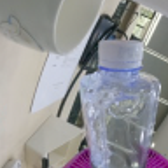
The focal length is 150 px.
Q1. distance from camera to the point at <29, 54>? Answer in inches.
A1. 9.6 in.

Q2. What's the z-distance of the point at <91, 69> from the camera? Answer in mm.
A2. Approximately 577 mm.

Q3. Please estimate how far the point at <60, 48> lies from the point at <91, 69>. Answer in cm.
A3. Roughly 46.2 cm.

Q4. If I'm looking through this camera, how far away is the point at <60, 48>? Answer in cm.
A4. Its depth is about 11.9 cm.

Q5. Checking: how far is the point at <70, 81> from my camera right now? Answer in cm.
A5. Close to 52.8 cm.

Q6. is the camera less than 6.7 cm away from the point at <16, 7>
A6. no

